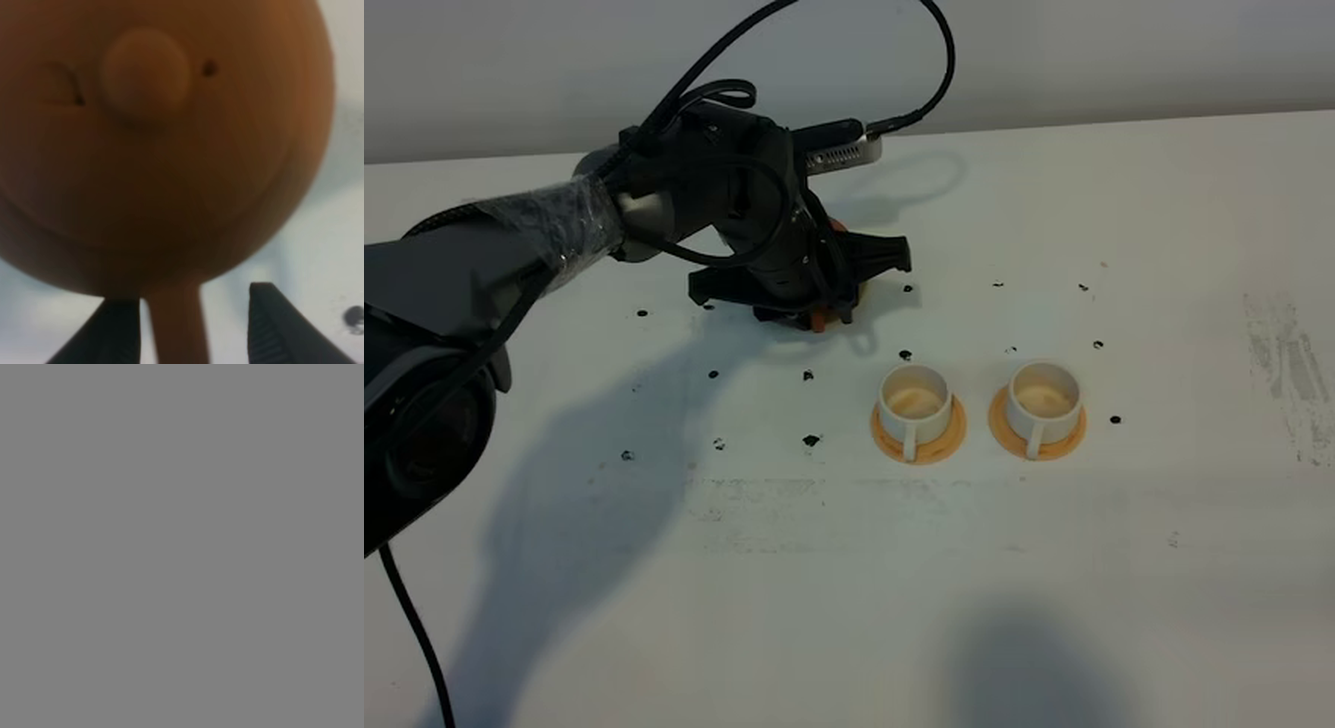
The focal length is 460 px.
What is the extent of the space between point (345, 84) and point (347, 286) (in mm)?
69

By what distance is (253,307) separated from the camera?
11.1 cm

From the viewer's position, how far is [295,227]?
15.4 cm

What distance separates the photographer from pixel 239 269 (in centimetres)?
15.3

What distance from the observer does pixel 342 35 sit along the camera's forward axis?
0.485ft

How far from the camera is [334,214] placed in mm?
155

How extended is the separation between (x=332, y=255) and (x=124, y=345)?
0.291ft

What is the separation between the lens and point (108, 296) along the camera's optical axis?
0.102 meters

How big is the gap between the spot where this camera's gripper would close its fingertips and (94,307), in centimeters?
4.0

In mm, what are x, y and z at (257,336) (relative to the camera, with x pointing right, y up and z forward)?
(18, -36, 109)

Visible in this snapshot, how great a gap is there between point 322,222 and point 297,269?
0.018 m

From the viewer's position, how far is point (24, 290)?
141 mm

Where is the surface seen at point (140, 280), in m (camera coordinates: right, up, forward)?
(-0.009, -0.021, 0.099)

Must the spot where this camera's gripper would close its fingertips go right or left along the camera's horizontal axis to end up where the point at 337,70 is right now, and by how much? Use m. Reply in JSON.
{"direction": "right", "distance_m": 0.046}

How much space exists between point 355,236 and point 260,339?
0.068 meters

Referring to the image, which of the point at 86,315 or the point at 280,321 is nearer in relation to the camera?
the point at 280,321

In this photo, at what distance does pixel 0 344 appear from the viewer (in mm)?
142

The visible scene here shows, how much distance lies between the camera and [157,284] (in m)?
0.099

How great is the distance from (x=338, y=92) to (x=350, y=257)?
0.184 ft

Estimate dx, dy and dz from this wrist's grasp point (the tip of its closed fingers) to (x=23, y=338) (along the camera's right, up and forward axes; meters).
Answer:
(-0.053, -0.017, 0.019)

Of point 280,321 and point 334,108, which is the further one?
point 334,108

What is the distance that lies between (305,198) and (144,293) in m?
0.075

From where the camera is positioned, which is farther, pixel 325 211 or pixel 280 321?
pixel 325 211

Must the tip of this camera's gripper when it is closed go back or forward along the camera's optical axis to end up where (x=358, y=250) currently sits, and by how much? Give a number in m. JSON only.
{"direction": "forward", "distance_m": 0.035}

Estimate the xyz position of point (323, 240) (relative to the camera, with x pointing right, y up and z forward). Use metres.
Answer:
(0.048, -0.020, 0.156)
